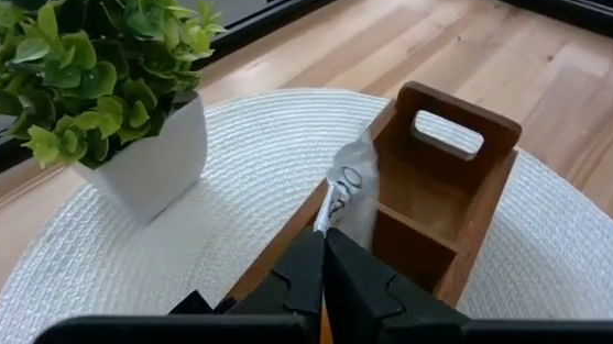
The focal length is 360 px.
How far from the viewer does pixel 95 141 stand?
0.463 feet

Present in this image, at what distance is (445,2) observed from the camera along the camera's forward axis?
432 mm

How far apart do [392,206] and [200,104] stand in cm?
12.9

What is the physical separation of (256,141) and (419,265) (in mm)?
147

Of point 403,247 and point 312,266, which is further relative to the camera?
point 403,247

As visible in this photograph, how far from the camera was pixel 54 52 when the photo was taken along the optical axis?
0.11 metres

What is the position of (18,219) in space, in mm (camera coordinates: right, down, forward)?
(-180, 29, 213)

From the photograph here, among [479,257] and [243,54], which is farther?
[243,54]

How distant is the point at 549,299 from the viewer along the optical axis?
19.8 centimetres

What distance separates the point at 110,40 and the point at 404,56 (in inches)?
11.12

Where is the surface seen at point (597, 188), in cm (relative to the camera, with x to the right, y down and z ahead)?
(20.3, 1.2, 25.4)

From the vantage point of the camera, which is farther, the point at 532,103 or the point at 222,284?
the point at 532,103

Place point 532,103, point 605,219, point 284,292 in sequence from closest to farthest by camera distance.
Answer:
point 284,292 < point 605,219 < point 532,103

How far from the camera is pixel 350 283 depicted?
0.07 metres

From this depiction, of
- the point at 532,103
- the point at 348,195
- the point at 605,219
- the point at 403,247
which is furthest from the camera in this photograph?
the point at 532,103

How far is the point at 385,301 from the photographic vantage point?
0.207 ft

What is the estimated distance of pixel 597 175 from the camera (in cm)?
26.2

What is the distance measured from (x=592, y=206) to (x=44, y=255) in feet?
1.14

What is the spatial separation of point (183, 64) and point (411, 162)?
15.6cm

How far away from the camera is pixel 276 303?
6.1cm

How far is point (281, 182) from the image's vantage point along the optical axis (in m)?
0.24

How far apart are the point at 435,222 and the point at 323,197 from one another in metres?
0.08

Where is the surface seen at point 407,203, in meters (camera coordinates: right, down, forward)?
(0.064, 0.020, 0.226)
